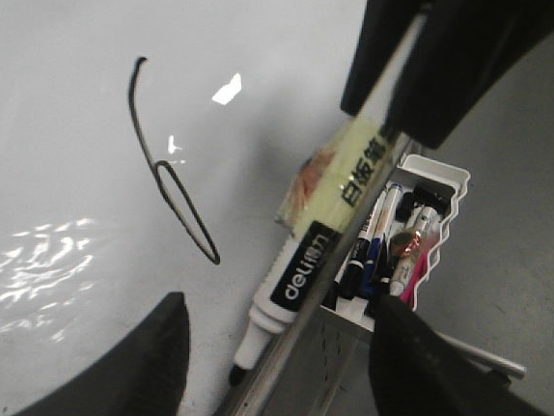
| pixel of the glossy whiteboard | (60, 124) |
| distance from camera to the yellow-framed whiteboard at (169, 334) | Not in frame. |
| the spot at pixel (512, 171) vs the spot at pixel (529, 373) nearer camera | The spot at pixel (529, 373). |
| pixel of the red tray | No red tray in this image. |
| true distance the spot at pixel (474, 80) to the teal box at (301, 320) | Teal box not visible. |
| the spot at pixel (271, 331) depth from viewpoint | 14.9 centimetres. |
